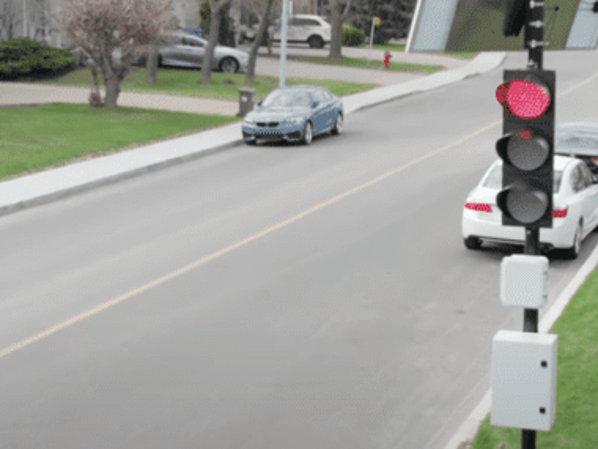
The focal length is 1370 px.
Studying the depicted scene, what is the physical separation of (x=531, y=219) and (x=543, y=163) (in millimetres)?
352

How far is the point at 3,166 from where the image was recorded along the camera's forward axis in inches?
1116

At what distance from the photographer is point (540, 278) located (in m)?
8.29

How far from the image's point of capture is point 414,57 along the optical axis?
238 ft

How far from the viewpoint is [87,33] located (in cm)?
3886

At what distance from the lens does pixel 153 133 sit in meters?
35.0

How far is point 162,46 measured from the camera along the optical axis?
174 feet

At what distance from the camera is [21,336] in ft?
48.9

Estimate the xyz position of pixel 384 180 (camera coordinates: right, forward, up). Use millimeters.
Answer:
(1732, 27585, 889)

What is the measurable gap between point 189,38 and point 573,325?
4411 cm

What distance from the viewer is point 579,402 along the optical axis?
12086 millimetres

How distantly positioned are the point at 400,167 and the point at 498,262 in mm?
10459

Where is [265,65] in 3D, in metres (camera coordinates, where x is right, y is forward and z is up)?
(-1.52, 62.00, 7.20)

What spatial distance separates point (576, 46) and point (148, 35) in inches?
1170

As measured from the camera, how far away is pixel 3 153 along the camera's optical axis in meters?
30.6

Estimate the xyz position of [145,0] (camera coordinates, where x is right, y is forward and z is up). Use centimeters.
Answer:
(-441, 3947, 643)
